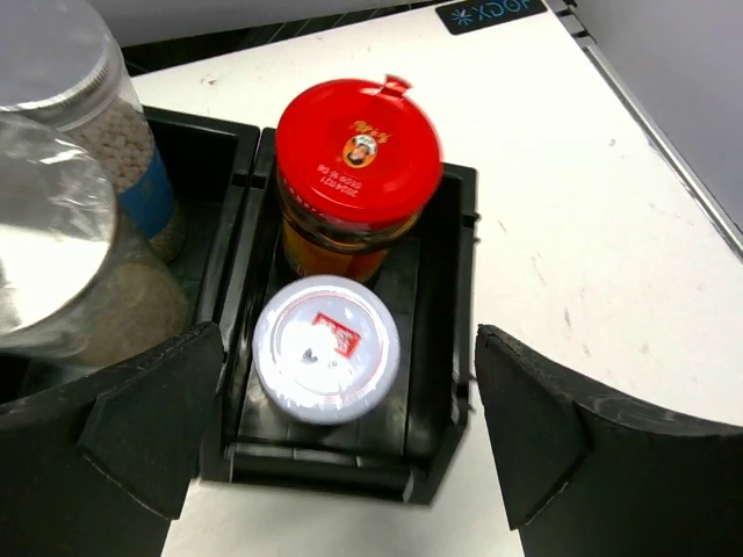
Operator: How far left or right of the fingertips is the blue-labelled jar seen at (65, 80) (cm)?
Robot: 9.4 centimeters left
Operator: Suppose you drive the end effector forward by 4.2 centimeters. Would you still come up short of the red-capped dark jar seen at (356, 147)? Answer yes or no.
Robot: Yes
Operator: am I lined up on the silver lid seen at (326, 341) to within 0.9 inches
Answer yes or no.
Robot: No
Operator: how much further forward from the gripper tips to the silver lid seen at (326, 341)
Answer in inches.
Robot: 0.7 inches
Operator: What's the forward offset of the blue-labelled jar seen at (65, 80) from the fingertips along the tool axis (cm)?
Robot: 6.5 centimeters
